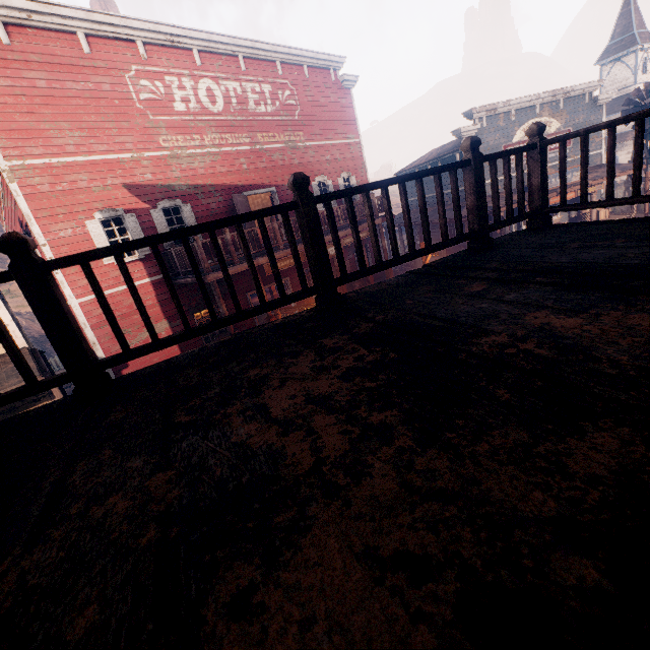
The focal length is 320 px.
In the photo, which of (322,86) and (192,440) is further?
(322,86)

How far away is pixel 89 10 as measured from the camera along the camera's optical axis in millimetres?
9617

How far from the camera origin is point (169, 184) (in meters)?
11.8

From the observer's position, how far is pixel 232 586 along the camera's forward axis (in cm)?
79

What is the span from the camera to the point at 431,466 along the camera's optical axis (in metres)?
0.98

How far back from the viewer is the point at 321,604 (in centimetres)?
70

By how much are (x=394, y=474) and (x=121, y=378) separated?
7.55 feet

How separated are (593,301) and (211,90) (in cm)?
1527

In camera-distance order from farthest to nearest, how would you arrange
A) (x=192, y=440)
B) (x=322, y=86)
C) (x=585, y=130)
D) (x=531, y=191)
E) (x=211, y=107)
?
(x=322, y=86) → (x=211, y=107) → (x=531, y=191) → (x=585, y=130) → (x=192, y=440)

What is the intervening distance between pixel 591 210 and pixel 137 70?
23919 mm

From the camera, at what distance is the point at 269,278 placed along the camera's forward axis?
15008mm

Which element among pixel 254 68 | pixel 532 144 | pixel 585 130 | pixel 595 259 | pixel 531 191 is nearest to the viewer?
pixel 595 259

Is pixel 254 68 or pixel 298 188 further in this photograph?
pixel 254 68

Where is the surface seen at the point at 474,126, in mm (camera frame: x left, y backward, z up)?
(-8196, -17781, 10863)

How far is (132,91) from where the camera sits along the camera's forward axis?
35.5 feet

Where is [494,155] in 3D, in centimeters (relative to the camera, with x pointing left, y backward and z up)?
(-173, -333, 173)

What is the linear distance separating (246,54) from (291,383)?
54.7ft

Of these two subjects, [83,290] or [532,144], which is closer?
[532,144]

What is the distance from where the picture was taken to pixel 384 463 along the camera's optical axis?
103 cm

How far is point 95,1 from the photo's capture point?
7175 centimetres

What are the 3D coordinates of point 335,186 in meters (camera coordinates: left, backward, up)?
(-0.58, -17.55, 7.48)

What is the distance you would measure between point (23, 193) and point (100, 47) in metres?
5.27

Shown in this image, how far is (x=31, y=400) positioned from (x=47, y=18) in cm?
1082
